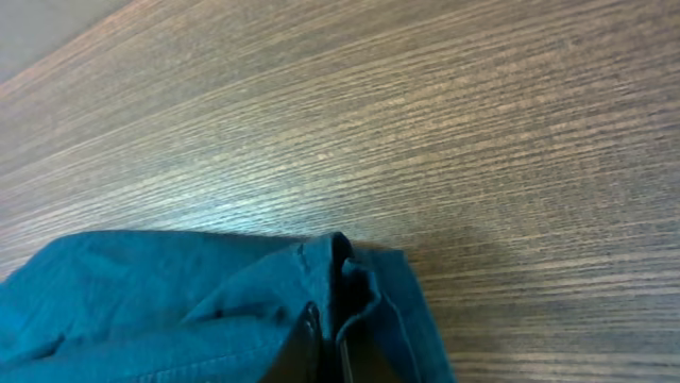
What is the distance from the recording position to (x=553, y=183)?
0.365ft

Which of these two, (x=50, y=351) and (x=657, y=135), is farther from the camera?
(x=50, y=351)

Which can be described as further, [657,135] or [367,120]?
[367,120]

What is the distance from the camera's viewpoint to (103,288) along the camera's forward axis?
0.181 m

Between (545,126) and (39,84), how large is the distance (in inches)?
13.62

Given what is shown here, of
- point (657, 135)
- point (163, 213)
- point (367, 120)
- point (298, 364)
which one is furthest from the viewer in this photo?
point (163, 213)

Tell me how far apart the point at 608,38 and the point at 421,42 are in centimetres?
6.3

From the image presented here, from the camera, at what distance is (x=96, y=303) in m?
0.181

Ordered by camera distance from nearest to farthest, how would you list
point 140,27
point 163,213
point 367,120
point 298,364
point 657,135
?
1. point 298,364
2. point 657,135
3. point 367,120
4. point 163,213
5. point 140,27

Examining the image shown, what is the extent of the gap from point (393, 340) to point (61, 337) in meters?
0.186

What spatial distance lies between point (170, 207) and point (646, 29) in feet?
0.685

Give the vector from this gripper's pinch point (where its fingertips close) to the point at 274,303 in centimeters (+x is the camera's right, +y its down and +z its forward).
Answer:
(-2.5, 1.2, 4.7)

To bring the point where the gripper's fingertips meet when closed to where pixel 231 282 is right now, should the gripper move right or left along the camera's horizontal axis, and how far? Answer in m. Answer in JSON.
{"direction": "left", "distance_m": 0.046}

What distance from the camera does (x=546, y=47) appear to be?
0.121 meters

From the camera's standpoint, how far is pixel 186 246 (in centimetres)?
16.6

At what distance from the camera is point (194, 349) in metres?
0.150

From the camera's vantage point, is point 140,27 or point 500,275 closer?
point 500,275

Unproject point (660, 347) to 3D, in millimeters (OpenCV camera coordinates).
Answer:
(88, 43, 93)

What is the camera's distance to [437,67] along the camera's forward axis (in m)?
0.136

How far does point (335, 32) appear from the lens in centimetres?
16.0

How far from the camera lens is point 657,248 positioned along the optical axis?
0.319 feet

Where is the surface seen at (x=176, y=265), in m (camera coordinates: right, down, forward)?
(-0.077, 0.036, 0.165)

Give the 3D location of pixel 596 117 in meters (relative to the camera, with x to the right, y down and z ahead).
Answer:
(0.084, -0.023, 0.110)

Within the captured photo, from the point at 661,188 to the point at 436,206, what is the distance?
64mm

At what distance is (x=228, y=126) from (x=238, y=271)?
0.074m

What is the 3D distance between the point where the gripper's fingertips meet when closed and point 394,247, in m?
0.042

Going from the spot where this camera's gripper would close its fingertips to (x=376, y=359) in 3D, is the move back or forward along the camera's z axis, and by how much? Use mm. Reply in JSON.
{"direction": "back", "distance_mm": 33}
